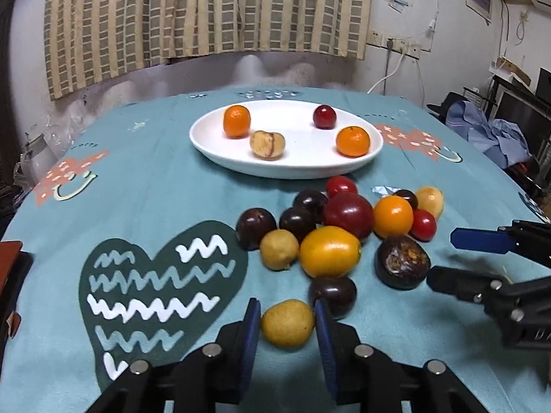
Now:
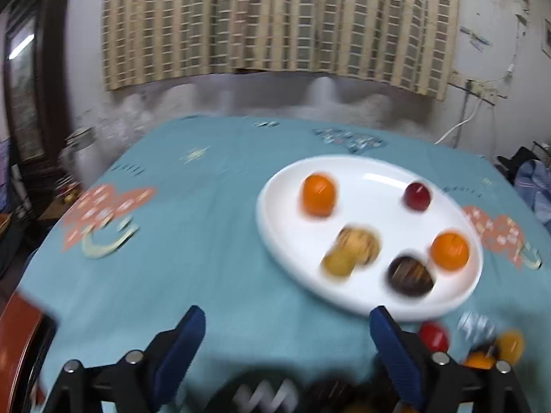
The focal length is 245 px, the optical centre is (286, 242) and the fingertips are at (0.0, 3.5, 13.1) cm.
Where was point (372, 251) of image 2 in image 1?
[275, 141]
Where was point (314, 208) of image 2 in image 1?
[234, 130]
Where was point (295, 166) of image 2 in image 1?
[218, 111]
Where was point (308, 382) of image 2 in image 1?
[235, 224]
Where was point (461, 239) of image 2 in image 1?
[359, 129]
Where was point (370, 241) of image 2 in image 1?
[274, 134]
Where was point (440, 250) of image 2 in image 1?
[342, 138]
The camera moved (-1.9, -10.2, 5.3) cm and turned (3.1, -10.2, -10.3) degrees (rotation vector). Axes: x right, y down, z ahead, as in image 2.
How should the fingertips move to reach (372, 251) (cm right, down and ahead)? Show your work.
Same point in image 1: (275, 141)
Lens distortion: too large to triangulate
Depth by eye ≈ 20.8 cm
Right of the camera ≈ 7.7 cm
Down from the camera ≈ 0.8 cm
Offset = (right, down, depth) − fingertips = (7.7, 0.8, 20.8) − (0.0, 3.5, 13.1) = (7.7, -2.7, 7.7) cm
Is that point where the fingertips would close? no
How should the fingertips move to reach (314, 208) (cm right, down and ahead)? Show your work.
Same point in image 1: (234, 130)
Lens distortion: too large to triangulate
Depth by eye ≈ 25.5 cm
Right of the camera = (x − centre x) × depth ÷ focal length = (314 − 286) × 25.5 ÷ 245 = 2.9 cm
Down from the camera = (y − centre y) × depth ÷ focal length = (208 − 242) × 25.5 ÷ 245 = -3.5 cm
Offset = (right, down, depth) − fingertips = (2.9, -3.5, 25.5) − (0.0, 3.5, 13.1) = (2.9, -7.0, 12.4) cm
Is that point where the fingertips would close? no
